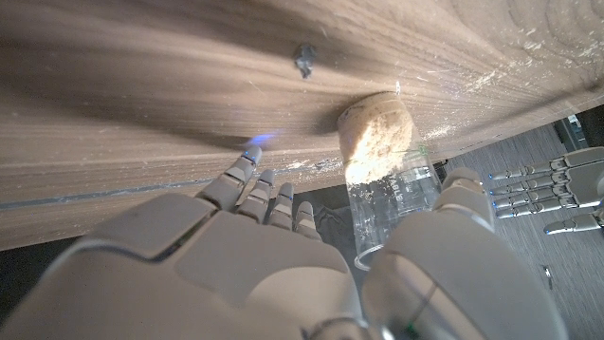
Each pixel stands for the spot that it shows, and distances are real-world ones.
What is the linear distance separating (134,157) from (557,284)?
236.2 centimetres

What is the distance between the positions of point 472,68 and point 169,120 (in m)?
0.240

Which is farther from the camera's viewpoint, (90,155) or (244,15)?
(90,155)

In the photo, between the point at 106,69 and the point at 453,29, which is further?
the point at 453,29

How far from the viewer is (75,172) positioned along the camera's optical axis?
16.5cm

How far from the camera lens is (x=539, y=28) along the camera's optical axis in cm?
15.0

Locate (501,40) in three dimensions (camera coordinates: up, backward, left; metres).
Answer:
(0.085, -0.151, -0.142)

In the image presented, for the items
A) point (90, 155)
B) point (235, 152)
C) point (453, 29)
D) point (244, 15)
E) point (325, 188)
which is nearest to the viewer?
point (244, 15)

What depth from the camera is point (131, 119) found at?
0.124 metres

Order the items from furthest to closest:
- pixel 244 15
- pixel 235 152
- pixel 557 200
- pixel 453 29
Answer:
pixel 557 200, pixel 235 152, pixel 453 29, pixel 244 15

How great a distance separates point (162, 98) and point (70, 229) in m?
0.372

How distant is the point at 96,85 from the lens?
0.318 ft

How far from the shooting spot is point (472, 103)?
0.892 feet

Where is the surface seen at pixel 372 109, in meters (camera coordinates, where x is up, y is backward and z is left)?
(0.045, -0.172, -0.057)

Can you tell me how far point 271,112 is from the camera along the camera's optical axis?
0.523 ft

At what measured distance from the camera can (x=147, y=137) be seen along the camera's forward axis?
0.480 ft

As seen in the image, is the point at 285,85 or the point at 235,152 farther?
the point at 235,152

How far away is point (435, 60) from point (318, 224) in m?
0.550

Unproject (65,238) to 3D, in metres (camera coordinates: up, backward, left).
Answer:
(-0.119, -0.399, 0.441)

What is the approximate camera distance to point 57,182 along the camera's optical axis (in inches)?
6.81

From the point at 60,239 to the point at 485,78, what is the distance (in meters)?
0.685

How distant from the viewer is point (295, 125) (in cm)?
19.1

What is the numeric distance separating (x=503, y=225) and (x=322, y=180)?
1852 mm
